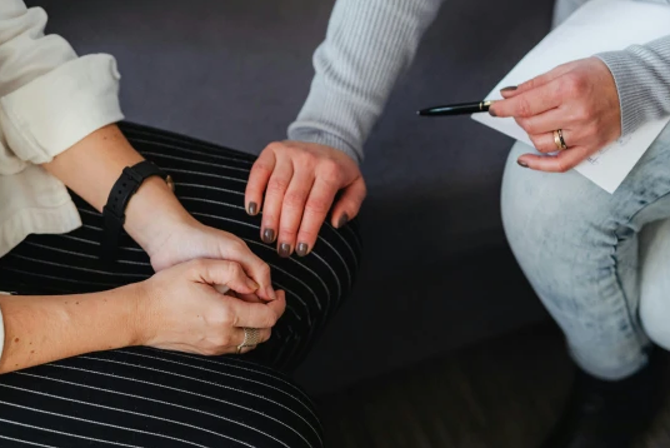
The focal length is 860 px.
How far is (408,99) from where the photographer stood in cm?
121

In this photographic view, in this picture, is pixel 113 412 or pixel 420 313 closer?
pixel 113 412

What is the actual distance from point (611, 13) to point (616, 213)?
0.25 meters

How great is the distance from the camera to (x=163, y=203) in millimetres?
955

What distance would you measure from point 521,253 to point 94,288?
0.51 m

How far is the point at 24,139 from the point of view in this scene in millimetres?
963

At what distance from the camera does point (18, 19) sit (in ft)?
3.21

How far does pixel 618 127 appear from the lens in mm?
905

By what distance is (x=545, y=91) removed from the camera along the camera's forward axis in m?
0.89

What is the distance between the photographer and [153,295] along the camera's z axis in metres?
0.88

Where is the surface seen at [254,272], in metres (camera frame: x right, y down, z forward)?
(-0.08, 0.05, 0.91)

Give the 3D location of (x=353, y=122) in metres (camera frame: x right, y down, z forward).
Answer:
(0.02, -0.12, 1.06)

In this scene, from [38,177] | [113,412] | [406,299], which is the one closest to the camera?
[113,412]

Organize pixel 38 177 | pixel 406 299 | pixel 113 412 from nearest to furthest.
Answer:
1. pixel 113 412
2. pixel 38 177
3. pixel 406 299

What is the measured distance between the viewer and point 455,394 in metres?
1.40

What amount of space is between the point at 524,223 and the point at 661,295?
20 cm

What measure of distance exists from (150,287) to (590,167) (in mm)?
488

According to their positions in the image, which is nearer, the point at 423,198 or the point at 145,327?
the point at 145,327

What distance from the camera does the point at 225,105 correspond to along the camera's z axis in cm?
122

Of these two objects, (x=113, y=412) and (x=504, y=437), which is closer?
(x=113, y=412)

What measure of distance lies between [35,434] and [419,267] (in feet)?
1.83

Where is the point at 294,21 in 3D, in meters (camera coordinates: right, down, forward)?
(-0.06, -0.29, 1.28)

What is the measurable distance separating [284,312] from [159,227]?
0.16 m
